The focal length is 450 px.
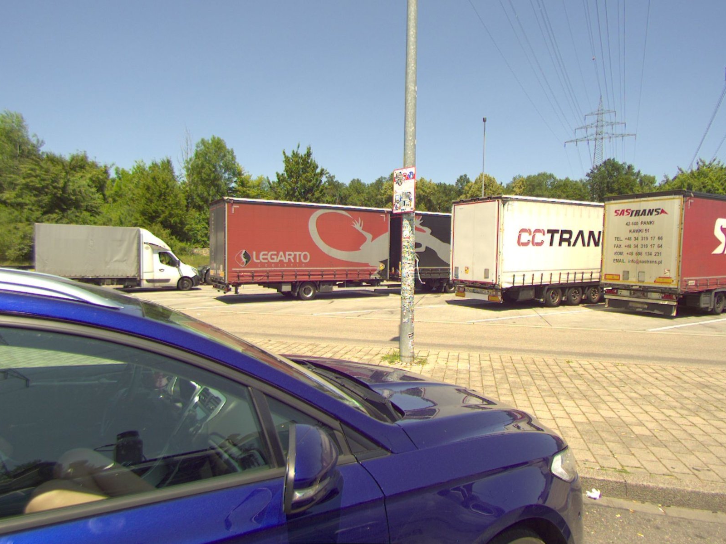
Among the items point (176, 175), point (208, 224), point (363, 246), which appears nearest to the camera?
point (208, 224)

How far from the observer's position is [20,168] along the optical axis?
34837 millimetres

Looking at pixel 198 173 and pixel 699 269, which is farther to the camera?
pixel 198 173

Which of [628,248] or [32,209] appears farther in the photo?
[32,209]

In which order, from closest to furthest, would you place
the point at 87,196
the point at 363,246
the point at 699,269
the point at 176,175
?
the point at 699,269, the point at 363,246, the point at 87,196, the point at 176,175

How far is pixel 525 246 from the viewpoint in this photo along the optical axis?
55.0ft

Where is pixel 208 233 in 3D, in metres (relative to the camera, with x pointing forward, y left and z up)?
(19.07, 6.69, 1.60)

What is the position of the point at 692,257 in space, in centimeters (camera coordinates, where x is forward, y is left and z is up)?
(1517, -1089, 47)

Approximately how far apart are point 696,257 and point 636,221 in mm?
2211

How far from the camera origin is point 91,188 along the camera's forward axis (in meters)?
39.3

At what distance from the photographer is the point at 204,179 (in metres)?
44.6

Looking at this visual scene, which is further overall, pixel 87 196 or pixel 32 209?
pixel 87 196

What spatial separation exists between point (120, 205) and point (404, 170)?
39214mm

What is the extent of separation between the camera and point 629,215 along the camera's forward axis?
15.7 m

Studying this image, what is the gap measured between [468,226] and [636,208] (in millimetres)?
5569

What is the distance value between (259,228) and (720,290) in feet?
56.9

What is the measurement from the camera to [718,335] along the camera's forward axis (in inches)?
436

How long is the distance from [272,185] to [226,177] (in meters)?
5.90

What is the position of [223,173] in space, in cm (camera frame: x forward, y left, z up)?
(4105, 1302, 872)

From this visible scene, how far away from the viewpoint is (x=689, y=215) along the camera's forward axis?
1483 cm

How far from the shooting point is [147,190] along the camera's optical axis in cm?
3625

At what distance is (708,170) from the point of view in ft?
129

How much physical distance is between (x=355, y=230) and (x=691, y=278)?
41.0 ft
